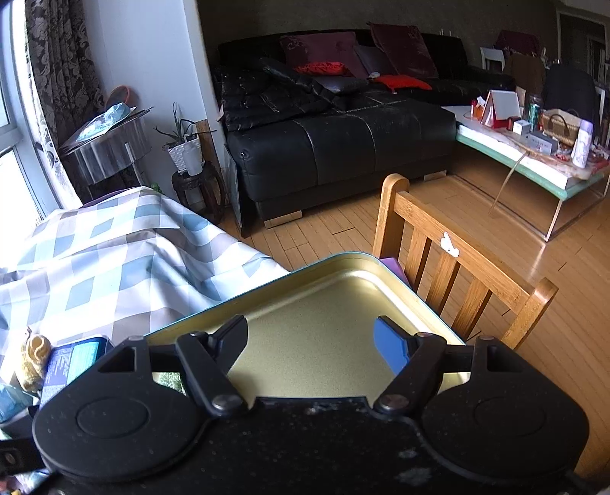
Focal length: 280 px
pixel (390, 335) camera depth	0.11 m
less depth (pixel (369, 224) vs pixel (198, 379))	Pixel (198, 379)
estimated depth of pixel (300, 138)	0.93 m
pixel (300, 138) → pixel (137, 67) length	0.76 m
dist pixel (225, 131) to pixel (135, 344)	1.21 m
